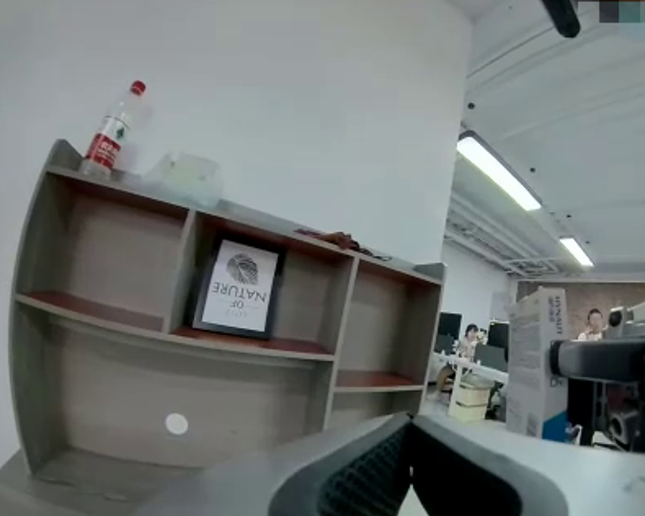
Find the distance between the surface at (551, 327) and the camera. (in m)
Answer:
0.122 metres.
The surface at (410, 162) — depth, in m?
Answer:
0.749 metres.
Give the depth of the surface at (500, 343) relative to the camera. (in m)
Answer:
2.136 metres.
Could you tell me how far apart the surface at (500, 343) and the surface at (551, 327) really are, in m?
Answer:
2.828 metres.
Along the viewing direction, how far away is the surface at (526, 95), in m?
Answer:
1.362 metres.
